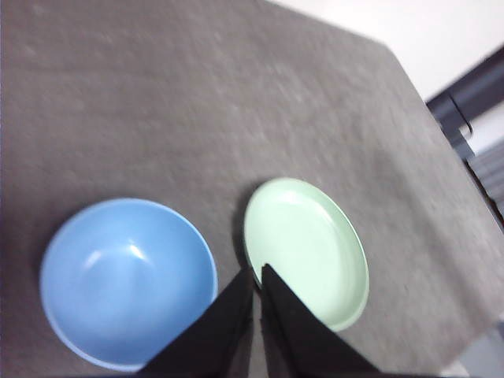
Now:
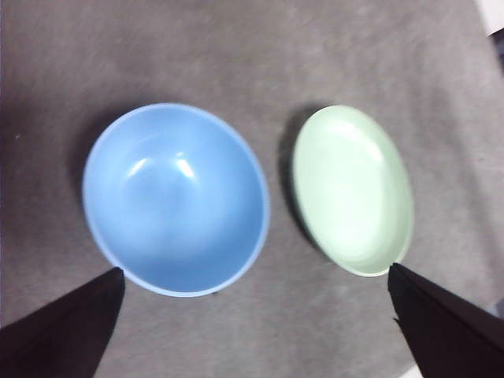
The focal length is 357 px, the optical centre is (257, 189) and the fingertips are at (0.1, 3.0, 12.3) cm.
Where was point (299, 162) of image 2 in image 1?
[249, 233]
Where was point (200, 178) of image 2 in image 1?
[152, 261]
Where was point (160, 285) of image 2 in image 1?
[120, 363]
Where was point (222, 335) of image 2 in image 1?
out of view
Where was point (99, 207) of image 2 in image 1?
[56, 300]
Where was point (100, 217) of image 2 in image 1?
[58, 311]
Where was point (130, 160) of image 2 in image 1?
[85, 254]
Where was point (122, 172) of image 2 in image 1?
[78, 267]
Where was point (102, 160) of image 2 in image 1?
[58, 258]
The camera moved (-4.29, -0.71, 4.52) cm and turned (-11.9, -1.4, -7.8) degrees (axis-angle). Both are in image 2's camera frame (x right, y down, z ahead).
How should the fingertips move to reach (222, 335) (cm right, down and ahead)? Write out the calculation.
In image 1: out of view, so can't triangulate
Depth by eye ≈ 30.1 cm
Right of the camera = (x - centre x) * depth / focal length = (222 - 257) * 30.1 / 357 = -3.0 cm
Down from the camera = (y - centre y) * depth / focal length = (335 - 189) * 30.1 / 357 = 12.3 cm
Offset = (right, down, depth) - fingertips = (-3.0, 12.3, 30.1) - (0.1, 3.0, 12.3) = (-3.1, 9.3, 17.8) cm
Between the fingers? no
